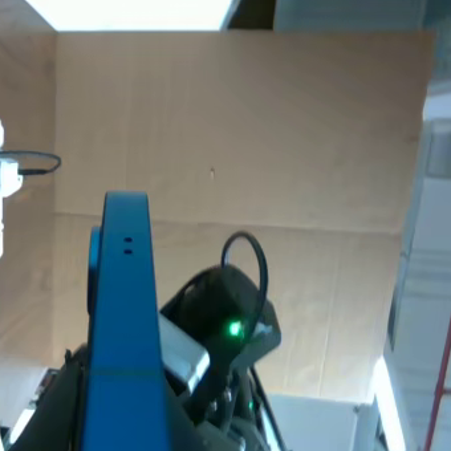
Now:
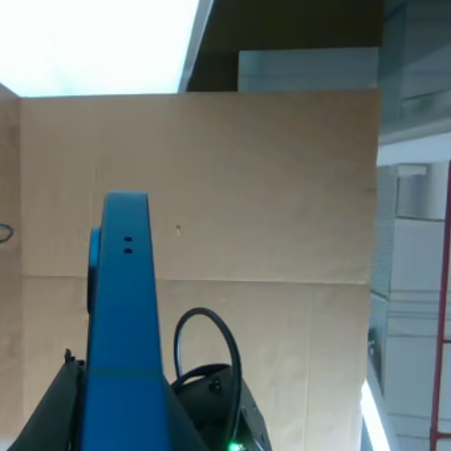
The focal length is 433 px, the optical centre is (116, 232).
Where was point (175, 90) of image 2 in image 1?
[217, 27]
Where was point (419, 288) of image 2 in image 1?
[441, 249]
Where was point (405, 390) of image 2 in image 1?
[415, 347]
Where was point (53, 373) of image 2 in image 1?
[82, 308]
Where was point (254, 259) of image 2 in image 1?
[286, 205]
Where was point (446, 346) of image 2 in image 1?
out of view
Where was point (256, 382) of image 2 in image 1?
[279, 325]
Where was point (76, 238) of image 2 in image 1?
[109, 177]
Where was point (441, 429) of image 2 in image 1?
[447, 384]
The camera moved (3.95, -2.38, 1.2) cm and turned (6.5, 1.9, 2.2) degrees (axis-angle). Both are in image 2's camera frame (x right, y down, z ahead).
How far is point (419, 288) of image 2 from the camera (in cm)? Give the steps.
In image 1: (441, 249)
Lens distortion: too large to triangulate
Estimated depth: about 271.3 cm
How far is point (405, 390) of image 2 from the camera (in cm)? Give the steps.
In image 1: (415, 347)
Lens distortion: small
Corrected for the turn = (415, 347) rotated by (-6.5, -1.9, -2.2) degrees = (410, 386)
Disparity in x = 410 - 405 = 5 px, too small to triangulate
Estimated depth: about 276.7 cm
